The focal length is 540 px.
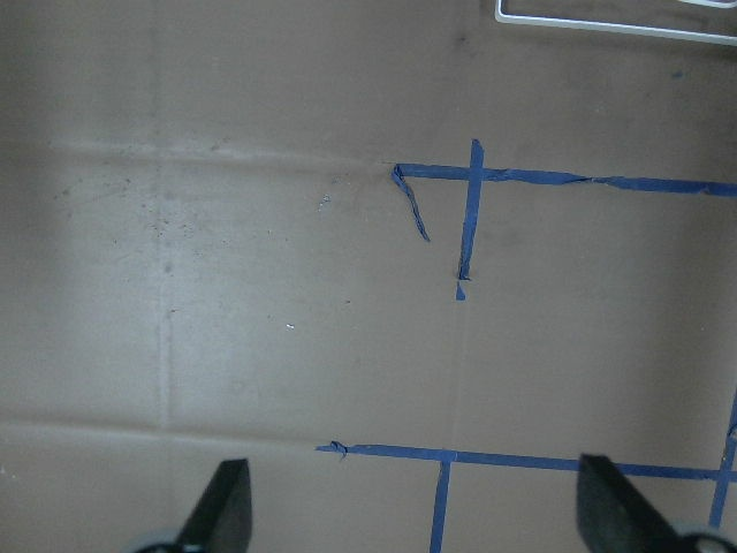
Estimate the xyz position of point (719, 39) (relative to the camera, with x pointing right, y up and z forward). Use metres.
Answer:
(0.259, 0.176, 0.394)

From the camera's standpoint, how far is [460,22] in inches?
15.79

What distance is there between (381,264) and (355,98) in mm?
131

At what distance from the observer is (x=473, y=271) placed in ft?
1.429

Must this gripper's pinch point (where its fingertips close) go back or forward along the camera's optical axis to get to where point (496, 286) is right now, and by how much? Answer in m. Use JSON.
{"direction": "forward", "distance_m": 0.277}

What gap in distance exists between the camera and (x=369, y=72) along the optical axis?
0.410 metres

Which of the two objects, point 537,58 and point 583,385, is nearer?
point 537,58

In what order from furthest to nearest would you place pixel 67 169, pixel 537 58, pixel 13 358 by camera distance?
pixel 13 358 → pixel 67 169 → pixel 537 58

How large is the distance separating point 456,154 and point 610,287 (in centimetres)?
16.5

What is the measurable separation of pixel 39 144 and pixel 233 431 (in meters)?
0.286

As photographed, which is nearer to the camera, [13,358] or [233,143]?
[233,143]

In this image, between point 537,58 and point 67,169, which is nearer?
point 537,58

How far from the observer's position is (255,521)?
48.5cm

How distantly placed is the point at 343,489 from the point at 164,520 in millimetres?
169

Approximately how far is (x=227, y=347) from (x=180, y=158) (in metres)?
0.160

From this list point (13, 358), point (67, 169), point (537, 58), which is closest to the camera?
point (537, 58)

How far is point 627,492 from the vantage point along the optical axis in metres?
0.122

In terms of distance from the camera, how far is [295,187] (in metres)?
0.428

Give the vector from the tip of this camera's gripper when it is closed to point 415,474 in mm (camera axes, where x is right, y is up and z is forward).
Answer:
(27, -116, 310)

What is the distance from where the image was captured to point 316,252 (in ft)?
1.436

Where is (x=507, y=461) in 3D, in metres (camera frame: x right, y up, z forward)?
(0.118, -0.161, 0.465)

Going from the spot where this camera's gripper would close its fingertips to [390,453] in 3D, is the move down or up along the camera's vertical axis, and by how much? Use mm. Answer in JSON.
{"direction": "down", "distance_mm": 97}

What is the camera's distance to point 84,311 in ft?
1.491

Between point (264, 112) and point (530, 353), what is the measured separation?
0.290 m

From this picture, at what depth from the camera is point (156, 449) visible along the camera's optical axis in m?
0.476

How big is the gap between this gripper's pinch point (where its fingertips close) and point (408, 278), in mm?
285

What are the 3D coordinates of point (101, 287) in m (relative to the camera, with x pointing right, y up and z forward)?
(-0.226, -0.009, 0.450)
